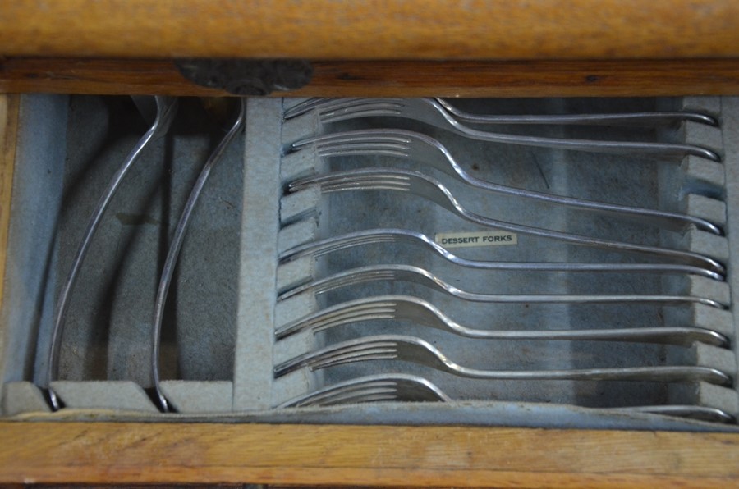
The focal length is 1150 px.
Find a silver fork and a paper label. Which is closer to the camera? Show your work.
Silver fork: pixel (444, 364), depth ≈ 43.8 cm
Paper label: pixel (476, 239), depth ≈ 48.4 cm
Compare the depths: 43.8 < 48.4
Closer to the camera: silver fork
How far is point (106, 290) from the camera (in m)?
0.49
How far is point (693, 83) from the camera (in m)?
0.42
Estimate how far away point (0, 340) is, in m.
0.43
